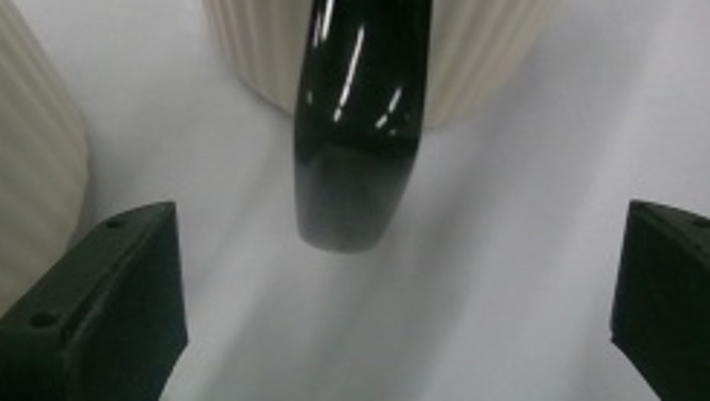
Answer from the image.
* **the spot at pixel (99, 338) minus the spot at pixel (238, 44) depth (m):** -0.06
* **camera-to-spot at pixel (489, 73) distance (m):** 0.13
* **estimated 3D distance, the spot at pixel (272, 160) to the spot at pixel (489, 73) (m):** 0.05
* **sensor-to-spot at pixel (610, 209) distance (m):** 0.15
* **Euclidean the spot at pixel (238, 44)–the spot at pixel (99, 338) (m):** 0.08
